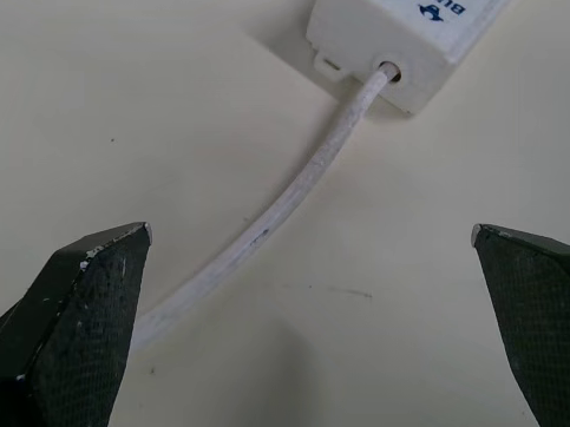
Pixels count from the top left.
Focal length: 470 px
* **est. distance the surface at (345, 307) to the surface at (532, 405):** 6.1cm
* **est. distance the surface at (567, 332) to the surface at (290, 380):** 7.2cm
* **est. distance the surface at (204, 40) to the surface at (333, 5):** 5.1cm
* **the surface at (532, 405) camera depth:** 8.3cm
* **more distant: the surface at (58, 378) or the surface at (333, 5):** the surface at (333, 5)
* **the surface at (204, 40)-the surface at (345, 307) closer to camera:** the surface at (345, 307)
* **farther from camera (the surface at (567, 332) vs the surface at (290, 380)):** the surface at (290, 380)
